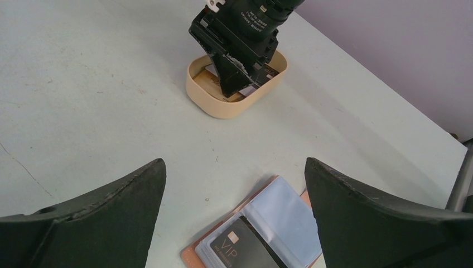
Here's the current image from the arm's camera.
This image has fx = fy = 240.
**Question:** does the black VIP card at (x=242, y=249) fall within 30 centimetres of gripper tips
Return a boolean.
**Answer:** True

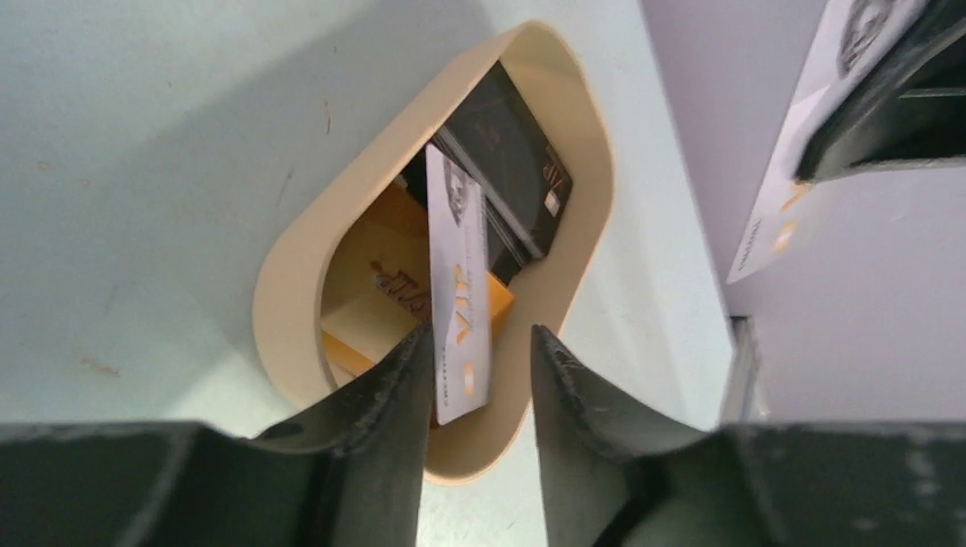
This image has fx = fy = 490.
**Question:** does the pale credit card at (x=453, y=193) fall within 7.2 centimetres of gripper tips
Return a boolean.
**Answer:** True

